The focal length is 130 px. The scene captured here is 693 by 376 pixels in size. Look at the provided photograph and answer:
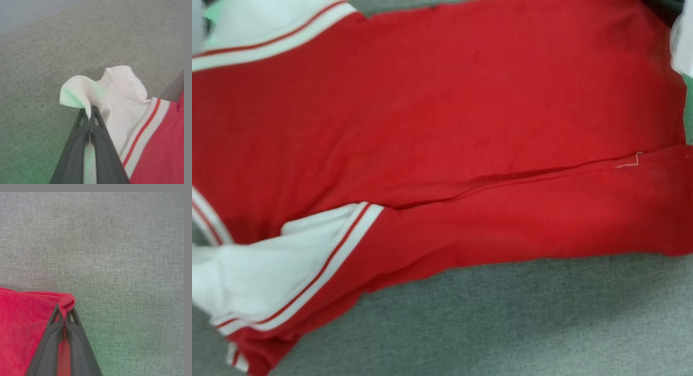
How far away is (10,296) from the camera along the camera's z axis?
0.350 ft

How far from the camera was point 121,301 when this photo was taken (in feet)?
0.451

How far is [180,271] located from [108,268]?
7.9 centimetres

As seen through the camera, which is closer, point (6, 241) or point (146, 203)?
point (6, 241)

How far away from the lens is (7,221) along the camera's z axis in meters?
0.128

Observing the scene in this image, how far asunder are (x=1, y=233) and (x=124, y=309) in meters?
0.156

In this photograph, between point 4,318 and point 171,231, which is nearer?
point 4,318

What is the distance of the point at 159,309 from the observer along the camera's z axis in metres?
0.146

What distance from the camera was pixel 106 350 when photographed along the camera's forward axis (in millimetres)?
127

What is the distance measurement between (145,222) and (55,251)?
11.0 cm

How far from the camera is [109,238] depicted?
14.7 cm

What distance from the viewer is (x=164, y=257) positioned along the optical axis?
157 mm

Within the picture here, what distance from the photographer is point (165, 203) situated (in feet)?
0.567

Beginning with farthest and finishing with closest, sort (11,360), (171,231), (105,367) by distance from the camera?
(171,231) → (105,367) → (11,360)

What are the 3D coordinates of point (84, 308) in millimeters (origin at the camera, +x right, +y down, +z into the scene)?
(-8, 24, 128)

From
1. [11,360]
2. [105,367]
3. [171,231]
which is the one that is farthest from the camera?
[171,231]

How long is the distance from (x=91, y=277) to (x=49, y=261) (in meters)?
0.047

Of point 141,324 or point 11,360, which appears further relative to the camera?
point 141,324

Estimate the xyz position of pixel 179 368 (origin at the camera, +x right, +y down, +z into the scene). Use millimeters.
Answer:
(85, 84, 142)

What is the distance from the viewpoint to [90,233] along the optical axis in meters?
0.144

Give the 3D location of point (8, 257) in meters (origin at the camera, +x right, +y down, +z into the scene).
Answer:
(-0.088, -0.028, 0.120)

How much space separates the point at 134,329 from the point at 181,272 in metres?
0.082

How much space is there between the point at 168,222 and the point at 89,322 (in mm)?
149
